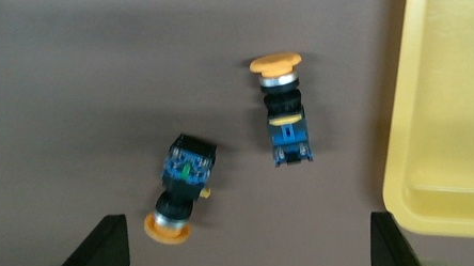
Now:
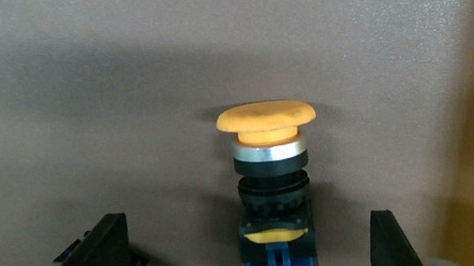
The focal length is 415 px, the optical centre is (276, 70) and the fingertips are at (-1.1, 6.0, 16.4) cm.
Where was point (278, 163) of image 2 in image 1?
[284, 86]
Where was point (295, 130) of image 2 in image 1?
[291, 68]
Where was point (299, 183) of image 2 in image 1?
[295, 95]
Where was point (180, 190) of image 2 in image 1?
[230, 107]
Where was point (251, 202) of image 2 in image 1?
[271, 106]
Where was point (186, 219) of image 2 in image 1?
[235, 122]
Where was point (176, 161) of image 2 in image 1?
[226, 90]
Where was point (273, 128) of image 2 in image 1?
[280, 68]
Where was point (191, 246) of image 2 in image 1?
[240, 136]
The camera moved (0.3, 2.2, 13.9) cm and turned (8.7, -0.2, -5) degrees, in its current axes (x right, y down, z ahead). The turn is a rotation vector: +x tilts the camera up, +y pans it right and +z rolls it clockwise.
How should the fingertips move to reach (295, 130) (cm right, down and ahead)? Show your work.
In image 1: (291, 68)
Lens distortion: small
Corrected for the turn = (291, 68) rotated by (-8.7, 0.2, 5) degrees = (290, 133)
Shift in x = 290 − 295 = -5 px, too small to triangulate
Estimated depth ≈ 15.8 cm
Right of the camera = (x − centre x) × depth / focal length = (295 − 276) × 15.8 / 415 = 0.7 cm
Down from the camera = (y − centre y) × depth / focal length = (130 − 70) × 15.8 / 415 = 2.3 cm
Offset = (right, down, depth) − fingertips = (0.7, 2.3, 15.8) − (-1.1, 6.0, 16.4) = (1.8, -3.7, -0.6) cm
Would closing now pinch that exact spot? no
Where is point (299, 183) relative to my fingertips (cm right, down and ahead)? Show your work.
In image 1: (295, 95)
Lens distortion: small
Corrected for the turn = (295, 95) rotated by (-8.7, 0.2, 5) degrees = (292, 161)
Shift in y = 161 − 183 = -22 px
Pixels from centre = 161 − 70 = 91 px
Depth = (focal length × move down − pixels from centre × move ahead) / shift = (415 × 2.2 − 91 × 13.9) / (-22) = (913 − 1264.9) / (-22) = -351.9 / (-22) = 16.0 cm
Right of the camera = (x − centre x) × depth / focal length = (299 − 276) × 16.0 / 415 = 0.9 cm
Down from the camera = (y − centre y) × depth / focal length = (183 − 70) × 16.0 / 415 = 4.4 cm
Offset = (right, down, depth) − fingertips = (0.9, 4.4, 16.0) − (-1.1, 6.0, 16.4) = (2.0, -1.6, -0.4) cm
Would closing now pinch that exact spot? maybe
